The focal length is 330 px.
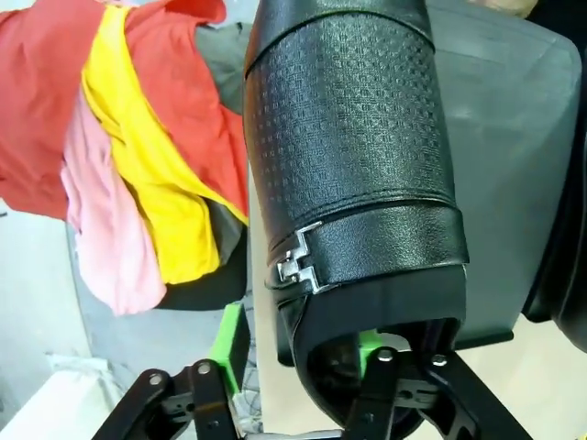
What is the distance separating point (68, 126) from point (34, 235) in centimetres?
113.9

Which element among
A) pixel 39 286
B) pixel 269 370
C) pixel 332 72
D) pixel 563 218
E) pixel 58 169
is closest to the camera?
pixel 332 72

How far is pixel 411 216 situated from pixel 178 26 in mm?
401

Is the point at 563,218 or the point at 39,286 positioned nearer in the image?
the point at 563,218

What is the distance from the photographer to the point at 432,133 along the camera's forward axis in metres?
0.11

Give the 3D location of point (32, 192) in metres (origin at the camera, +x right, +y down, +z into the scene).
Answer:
(-0.506, -0.065, 0.496)

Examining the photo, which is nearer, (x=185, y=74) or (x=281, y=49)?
(x=281, y=49)

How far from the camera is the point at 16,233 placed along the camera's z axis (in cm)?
117.3

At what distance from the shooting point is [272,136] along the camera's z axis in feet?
0.41

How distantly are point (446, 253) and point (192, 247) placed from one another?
2.237 feet

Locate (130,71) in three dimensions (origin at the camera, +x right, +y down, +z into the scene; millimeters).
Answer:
(-227, -214, 386)

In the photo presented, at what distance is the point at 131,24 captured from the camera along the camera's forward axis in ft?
1.18

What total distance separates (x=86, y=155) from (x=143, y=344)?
1043 mm

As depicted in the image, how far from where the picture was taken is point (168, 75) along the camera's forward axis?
14.81 inches

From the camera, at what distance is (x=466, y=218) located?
0.20 metres

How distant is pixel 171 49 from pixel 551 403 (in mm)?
750

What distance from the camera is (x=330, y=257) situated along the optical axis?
110 millimetres

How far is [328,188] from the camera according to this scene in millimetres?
111

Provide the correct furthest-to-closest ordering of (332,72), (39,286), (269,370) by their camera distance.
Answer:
(39,286)
(269,370)
(332,72)

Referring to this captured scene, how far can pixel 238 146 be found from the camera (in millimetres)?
445

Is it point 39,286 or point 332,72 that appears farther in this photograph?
point 39,286

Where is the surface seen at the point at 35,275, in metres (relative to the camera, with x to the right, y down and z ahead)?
(-1.219, 0.233, 1.209)

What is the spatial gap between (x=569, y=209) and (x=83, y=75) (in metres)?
0.58
